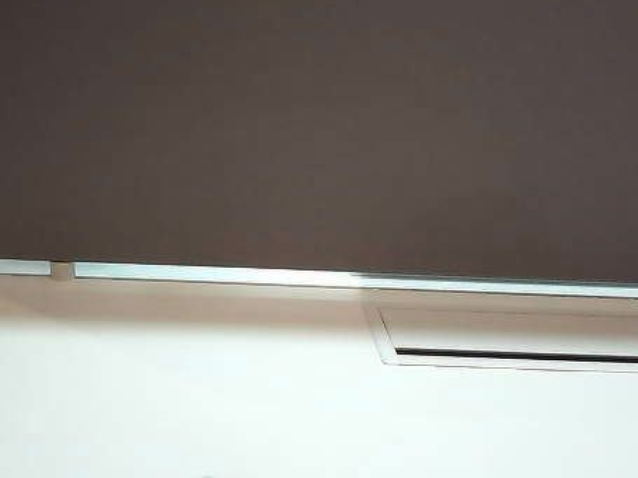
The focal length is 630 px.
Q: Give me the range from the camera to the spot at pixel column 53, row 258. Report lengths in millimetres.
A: 617mm
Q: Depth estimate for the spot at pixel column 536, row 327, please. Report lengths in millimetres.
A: 607mm
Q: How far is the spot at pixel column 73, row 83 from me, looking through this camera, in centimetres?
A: 54.9cm
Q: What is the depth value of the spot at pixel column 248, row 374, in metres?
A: 0.486m
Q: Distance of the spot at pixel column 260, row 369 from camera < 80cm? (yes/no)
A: yes
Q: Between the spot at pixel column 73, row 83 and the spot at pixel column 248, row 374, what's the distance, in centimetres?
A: 29.6cm
